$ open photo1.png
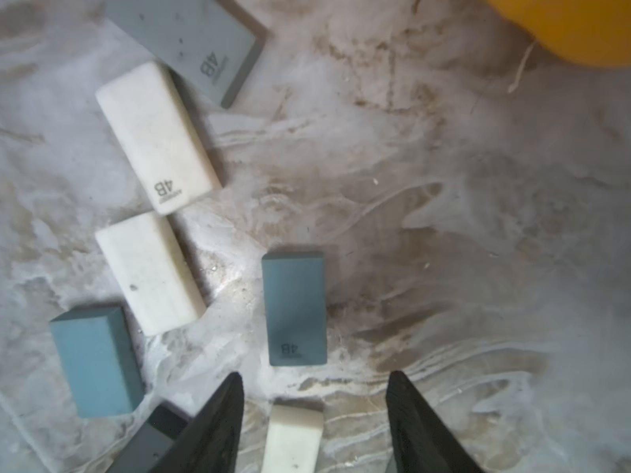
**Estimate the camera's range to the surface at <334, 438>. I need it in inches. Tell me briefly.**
5.2 in or so.

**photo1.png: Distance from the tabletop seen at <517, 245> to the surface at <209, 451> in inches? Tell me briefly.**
Looks like 5.0 in.

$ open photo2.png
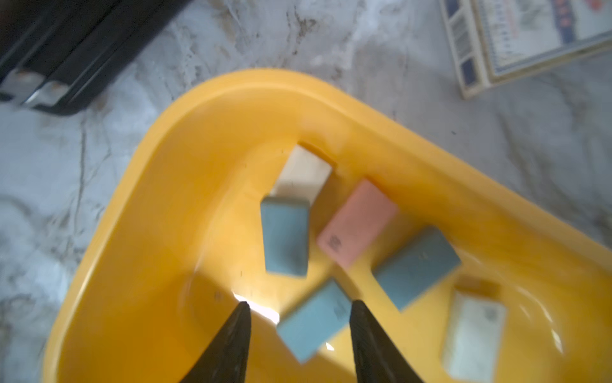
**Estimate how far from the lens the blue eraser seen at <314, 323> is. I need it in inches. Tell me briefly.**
4.8 in.

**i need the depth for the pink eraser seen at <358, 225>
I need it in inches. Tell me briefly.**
The depth is 4.6 in.

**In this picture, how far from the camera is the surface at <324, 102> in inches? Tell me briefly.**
It's 2.7 in away.

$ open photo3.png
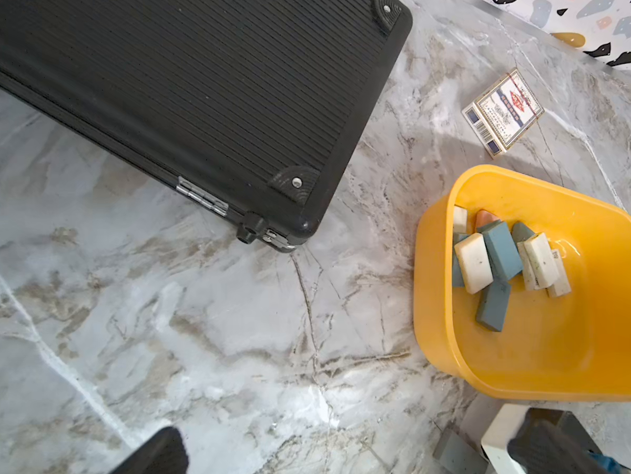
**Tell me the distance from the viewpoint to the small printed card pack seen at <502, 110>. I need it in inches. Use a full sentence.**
The camera is 13.7 in from the small printed card pack seen at <502, 110>.

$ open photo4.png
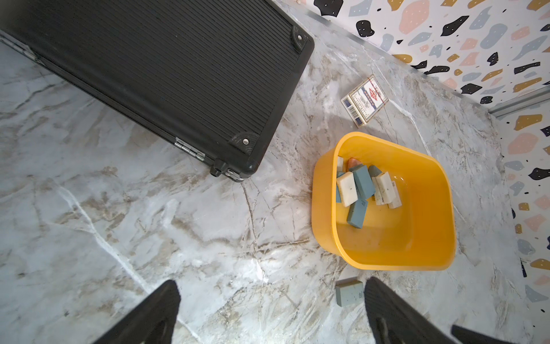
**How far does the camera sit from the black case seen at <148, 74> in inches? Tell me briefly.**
6.9 in or so.

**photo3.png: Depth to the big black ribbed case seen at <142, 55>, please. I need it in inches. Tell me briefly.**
Approximately 8.3 in.

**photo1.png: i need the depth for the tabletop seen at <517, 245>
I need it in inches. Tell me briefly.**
Depth: 4.3 in.

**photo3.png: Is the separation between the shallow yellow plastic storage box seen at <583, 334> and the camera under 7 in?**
No.

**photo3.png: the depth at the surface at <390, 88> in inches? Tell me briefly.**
It's 13.1 in away.

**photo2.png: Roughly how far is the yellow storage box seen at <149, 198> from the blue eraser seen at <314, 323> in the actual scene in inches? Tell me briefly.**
About 4.0 in, straight-line.

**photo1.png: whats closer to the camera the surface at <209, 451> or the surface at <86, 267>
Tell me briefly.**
Going with the surface at <209, 451>.

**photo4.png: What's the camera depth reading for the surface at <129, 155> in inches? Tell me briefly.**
About 8.3 in from the camera.

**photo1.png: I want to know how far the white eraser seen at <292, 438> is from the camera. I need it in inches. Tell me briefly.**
4.7 in, roughly.

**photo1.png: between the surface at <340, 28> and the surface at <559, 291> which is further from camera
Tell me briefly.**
The surface at <559, 291> is the more distant one.

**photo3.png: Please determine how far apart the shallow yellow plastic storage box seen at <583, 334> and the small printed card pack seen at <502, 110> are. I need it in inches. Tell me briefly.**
Roughly 9.2 in in a straight line.

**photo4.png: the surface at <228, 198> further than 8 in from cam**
Yes.

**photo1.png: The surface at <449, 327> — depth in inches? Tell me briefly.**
About 4.6 in.

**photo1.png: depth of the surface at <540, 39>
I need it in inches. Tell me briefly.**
Approximately 3.6 in.

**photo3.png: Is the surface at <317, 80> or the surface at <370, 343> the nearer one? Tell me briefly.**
The closer one is the surface at <317, 80>.

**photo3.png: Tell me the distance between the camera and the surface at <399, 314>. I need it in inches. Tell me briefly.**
11.4 in from the camera.

